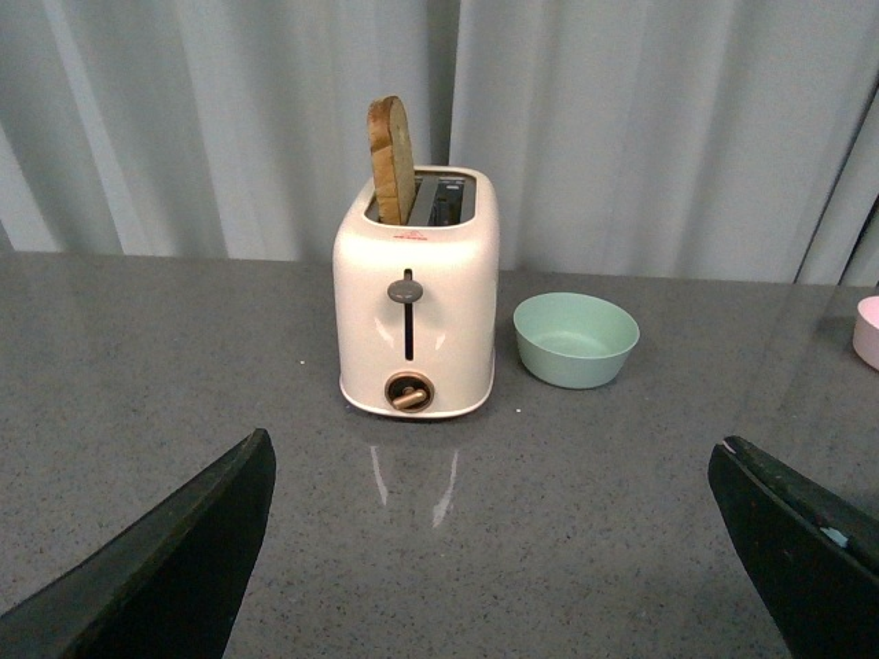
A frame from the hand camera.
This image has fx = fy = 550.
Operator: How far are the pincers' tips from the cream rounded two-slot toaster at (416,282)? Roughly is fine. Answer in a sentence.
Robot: Distance from the claw tips to the cream rounded two-slot toaster at (416,282) is estimated at 28 centimeters.
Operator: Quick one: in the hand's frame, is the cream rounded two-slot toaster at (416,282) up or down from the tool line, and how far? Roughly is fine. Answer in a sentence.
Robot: The up/down offset of the cream rounded two-slot toaster at (416,282) from the tool axis, in the tool frame, is 9 centimeters down.
